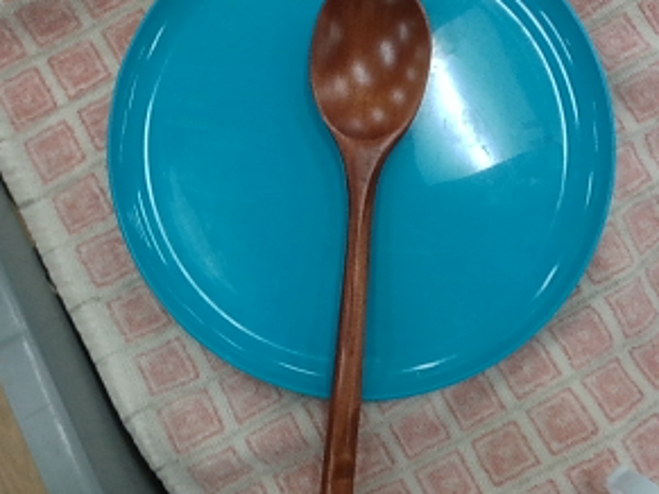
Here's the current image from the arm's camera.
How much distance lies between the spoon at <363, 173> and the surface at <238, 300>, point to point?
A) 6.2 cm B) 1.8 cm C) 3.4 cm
A
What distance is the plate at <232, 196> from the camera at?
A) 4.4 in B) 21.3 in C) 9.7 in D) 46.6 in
C
